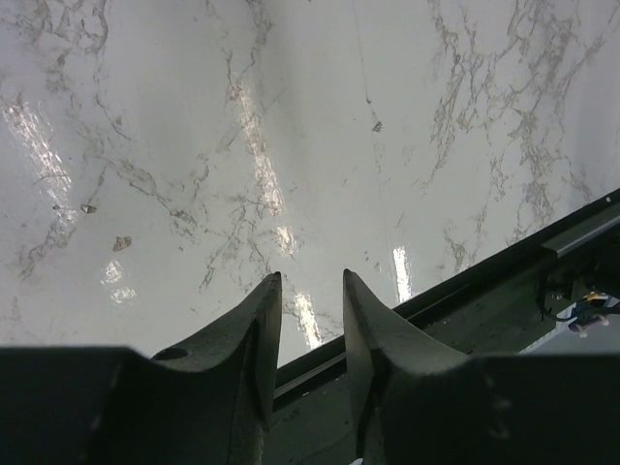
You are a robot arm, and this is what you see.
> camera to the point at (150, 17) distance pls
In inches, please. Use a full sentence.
The depth of the point at (150, 17) is 7.0 inches.
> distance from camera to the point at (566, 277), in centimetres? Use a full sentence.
Relative to the camera, the point at (566, 277) sits at a depth of 41.3 centimetres.
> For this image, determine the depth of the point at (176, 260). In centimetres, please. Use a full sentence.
The point at (176, 260) lies at roughly 22.6 centimetres from the camera.
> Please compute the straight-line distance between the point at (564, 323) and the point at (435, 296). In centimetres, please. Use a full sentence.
The real-world distance between the point at (564, 323) and the point at (435, 296) is approximately 23.4 centimetres.
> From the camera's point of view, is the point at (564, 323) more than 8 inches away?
yes
